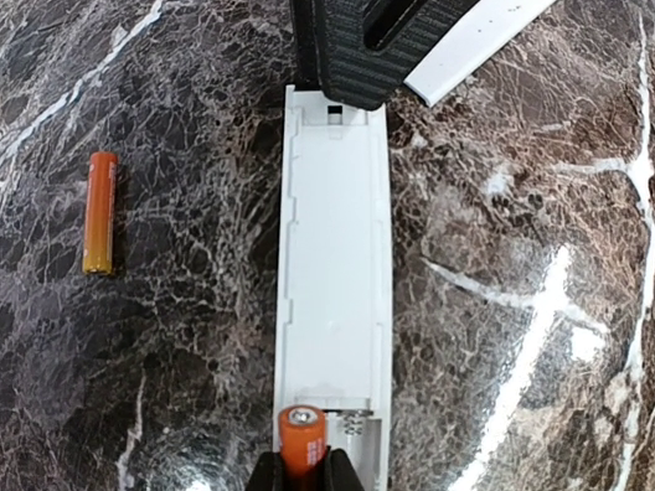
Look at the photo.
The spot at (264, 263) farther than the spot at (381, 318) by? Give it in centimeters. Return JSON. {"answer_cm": 2.7}
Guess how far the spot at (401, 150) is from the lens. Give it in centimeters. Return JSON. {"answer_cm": 14.0}
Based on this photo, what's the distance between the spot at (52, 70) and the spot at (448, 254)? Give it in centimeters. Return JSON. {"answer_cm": 18.5}
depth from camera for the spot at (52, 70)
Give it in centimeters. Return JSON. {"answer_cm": 15.5}
